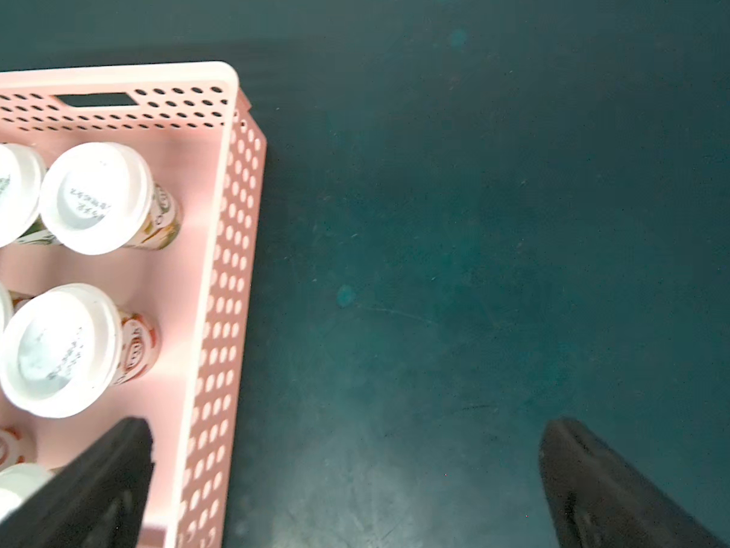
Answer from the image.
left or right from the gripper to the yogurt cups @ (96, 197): left
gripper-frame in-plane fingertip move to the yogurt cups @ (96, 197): left: 6 inches, down: 1 inch
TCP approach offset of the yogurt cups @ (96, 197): 7 inches
